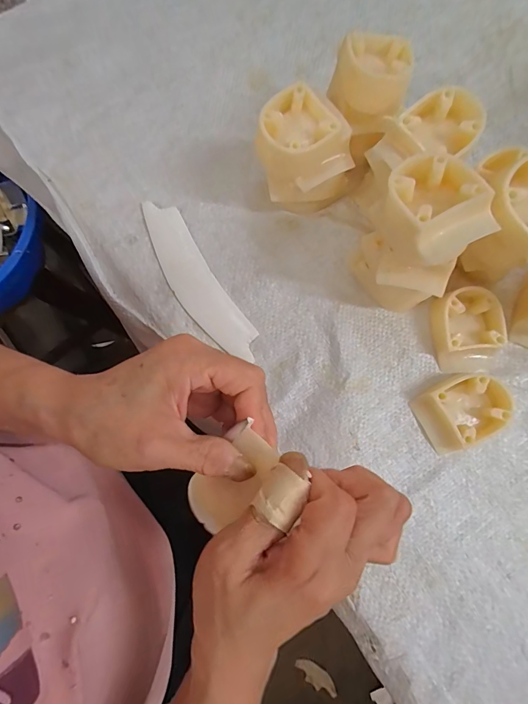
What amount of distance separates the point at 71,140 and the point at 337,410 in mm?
319

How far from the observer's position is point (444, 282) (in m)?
0.25

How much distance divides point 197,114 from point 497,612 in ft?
1.50

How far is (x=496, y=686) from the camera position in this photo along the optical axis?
0.24 metres

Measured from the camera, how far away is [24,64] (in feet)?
1.09

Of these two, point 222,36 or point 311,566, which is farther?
point 222,36

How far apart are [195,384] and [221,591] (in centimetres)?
9.2

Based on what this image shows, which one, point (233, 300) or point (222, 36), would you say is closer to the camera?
point (233, 300)

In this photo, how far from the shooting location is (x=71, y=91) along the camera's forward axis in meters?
0.33

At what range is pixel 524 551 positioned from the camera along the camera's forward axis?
260 mm

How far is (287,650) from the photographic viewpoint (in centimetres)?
86.3

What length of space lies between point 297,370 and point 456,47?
351mm

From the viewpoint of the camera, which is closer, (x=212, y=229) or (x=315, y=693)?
(x=212, y=229)

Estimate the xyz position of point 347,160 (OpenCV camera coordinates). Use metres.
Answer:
(0.061, -0.140, 0.271)

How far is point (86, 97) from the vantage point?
1.083 ft

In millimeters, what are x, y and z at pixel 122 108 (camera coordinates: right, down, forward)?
(-127, -219, 335)

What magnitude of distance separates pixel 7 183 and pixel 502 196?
0.53 m

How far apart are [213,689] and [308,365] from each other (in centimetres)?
19.4

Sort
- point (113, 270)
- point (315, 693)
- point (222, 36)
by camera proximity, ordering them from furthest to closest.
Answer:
point (315, 693) > point (222, 36) > point (113, 270)

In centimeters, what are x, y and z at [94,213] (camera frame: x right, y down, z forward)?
(-14.1, -11.6, 31.0)

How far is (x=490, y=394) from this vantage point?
0.26 meters

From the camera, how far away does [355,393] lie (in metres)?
0.28

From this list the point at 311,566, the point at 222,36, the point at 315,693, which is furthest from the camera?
the point at 315,693
